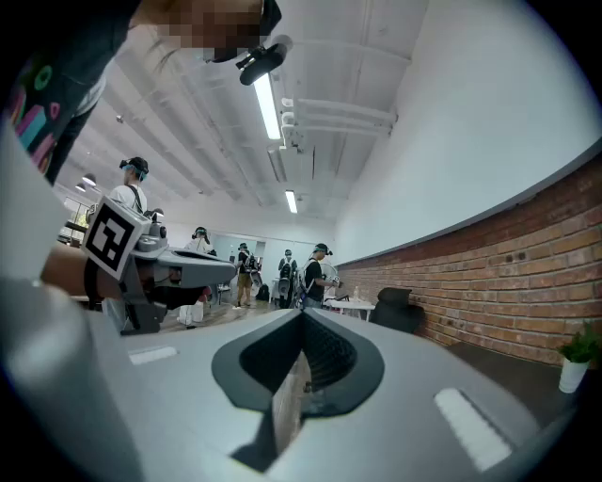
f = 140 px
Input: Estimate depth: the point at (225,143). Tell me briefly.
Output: 250 cm from the camera.
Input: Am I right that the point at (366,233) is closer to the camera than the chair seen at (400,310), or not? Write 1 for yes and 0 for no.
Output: 0
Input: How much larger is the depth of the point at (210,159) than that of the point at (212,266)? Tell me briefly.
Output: It's 287 cm deeper.
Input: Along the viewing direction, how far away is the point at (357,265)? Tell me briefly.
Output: It's roughly 257 cm from the lens.
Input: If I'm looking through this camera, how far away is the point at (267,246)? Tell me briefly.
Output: 471 cm or so.
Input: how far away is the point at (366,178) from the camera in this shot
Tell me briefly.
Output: It's 221 cm away.
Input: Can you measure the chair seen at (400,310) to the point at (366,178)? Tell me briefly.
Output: Straight line: 206 cm.
